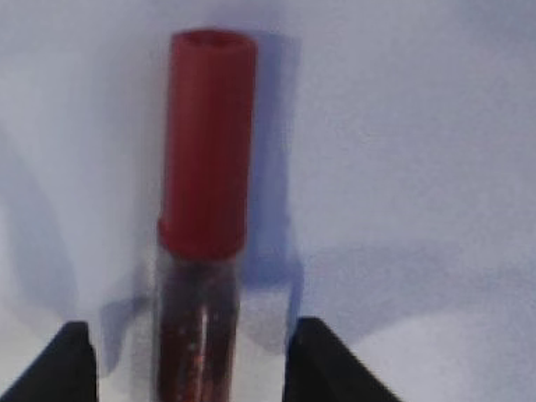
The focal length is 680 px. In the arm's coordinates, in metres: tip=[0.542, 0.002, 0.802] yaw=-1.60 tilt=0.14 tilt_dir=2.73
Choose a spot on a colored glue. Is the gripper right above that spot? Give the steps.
Colored glue: at (200, 307)
Where the gripper would land: (187, 340)
Offset right in the image ≈ 0.002 m
Offset up in the image ≈ 0.012 m
Image right, in the arm's axes = (cos(yaw), sin(yaw)) = (cos(-1.60), sin(-1.60)) = (-0.029, -1.000)
Image up, in the arm's axes = (-sin(yaw), cos(yaw)) = (1.000, -0.029)
Move = offset right × image right + offset up × image up = 0.002 × (-0.029, -1.000) + 0.012 × (1.000, -0.029) = (0.012, -0.002) m
New position = tip + move = (0.542, 0.002) + (0.012, -0.002) = (0.554, 0.000) m
Length of the move = √(0.012² + (-0.002)²) = 0.012 m
Lined up (within 0.02 m)? 0.012 < 0.02, so yes
